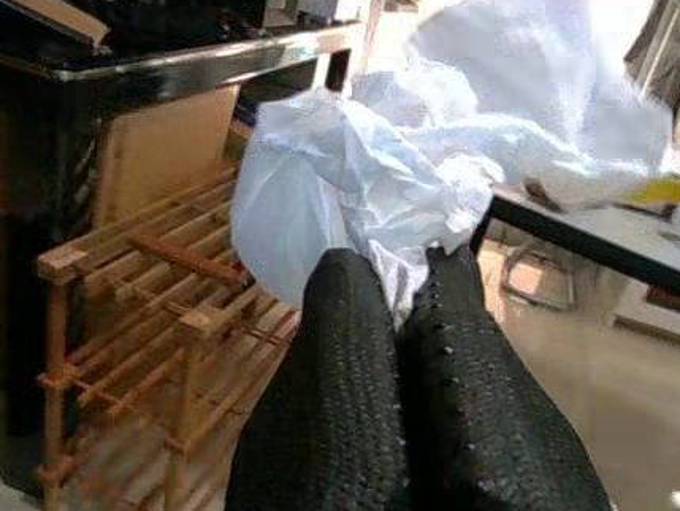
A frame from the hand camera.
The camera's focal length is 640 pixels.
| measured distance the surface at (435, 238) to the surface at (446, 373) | 35 mm |
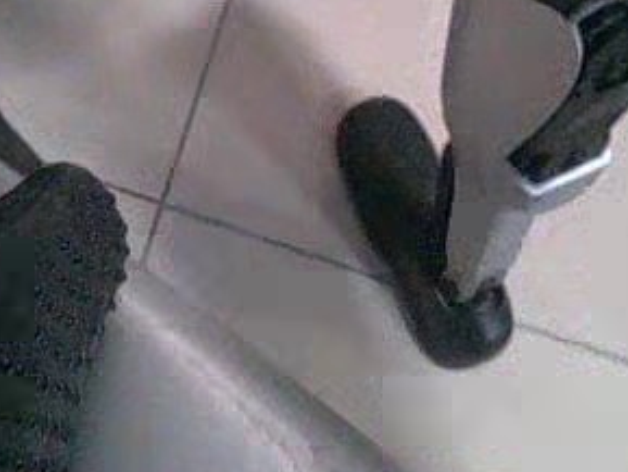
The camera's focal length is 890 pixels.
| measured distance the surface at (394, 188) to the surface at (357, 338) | 105 mm |
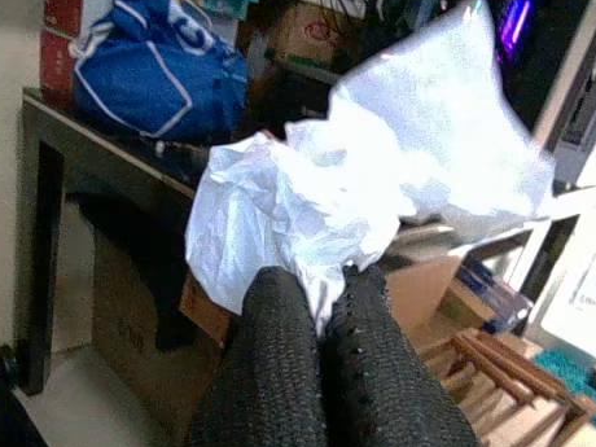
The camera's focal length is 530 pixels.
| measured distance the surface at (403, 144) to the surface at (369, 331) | 51 mm |
